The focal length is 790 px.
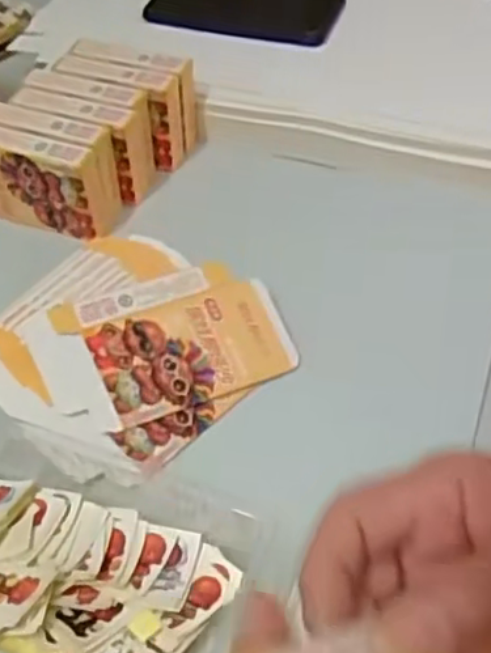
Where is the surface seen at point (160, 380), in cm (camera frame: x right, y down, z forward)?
(-5.0, 3.2, 45.6)

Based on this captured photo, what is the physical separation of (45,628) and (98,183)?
310 mm

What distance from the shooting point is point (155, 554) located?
15.08 inches

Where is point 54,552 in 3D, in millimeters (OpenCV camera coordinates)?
(-97, 115, 380)

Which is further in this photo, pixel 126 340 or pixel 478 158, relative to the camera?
pixel 478 158

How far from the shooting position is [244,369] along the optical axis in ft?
1.562

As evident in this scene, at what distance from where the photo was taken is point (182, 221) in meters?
0.629

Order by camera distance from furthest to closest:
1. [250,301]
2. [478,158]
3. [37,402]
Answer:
[478,158]
[250,301]
[37,402]

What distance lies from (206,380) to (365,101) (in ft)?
1.367

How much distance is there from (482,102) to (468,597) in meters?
0.643

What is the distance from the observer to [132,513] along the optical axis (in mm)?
396

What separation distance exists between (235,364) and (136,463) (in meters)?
0.088

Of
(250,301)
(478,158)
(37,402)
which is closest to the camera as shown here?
(37,402)

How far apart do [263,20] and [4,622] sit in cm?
56.2

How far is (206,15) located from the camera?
73.5 centimetres

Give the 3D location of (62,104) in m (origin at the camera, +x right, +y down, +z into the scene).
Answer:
(-0.129, -0.152, 0.572)

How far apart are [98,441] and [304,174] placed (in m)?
0.294

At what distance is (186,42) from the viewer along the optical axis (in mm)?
735

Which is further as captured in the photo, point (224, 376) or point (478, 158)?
point (478, 158)

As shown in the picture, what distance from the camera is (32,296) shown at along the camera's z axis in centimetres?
51.0

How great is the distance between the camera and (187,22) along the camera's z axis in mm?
729

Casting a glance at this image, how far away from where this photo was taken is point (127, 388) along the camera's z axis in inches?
17.61
